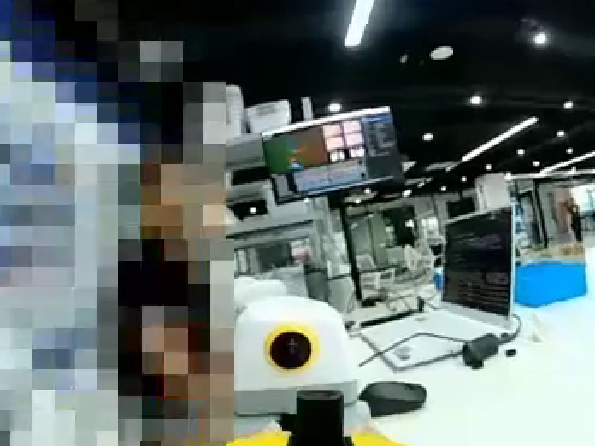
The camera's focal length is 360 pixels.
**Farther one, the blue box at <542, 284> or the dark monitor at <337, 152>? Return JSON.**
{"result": "dark monitor"}

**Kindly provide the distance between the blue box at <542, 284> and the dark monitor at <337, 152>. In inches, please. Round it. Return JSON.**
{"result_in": 42}

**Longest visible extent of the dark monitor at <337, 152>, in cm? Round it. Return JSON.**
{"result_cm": 59}

